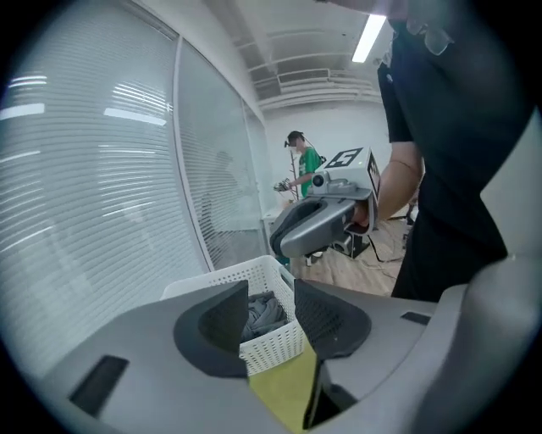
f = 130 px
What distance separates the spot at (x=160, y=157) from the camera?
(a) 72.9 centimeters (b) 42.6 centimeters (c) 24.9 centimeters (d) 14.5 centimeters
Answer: (b) 42.6 centimeters
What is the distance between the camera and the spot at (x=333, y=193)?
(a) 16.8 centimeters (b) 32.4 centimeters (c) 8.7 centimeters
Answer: (a) 16.8 centimeters
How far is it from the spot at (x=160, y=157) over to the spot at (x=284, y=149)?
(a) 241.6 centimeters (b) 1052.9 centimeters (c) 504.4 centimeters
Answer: (a) 241.6 centimeters
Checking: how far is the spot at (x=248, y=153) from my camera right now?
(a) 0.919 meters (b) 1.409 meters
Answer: (b) 1.409 meters
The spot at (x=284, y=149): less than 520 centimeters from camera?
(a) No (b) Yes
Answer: (b) Yes
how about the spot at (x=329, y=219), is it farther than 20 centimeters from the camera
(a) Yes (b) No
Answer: (b) No
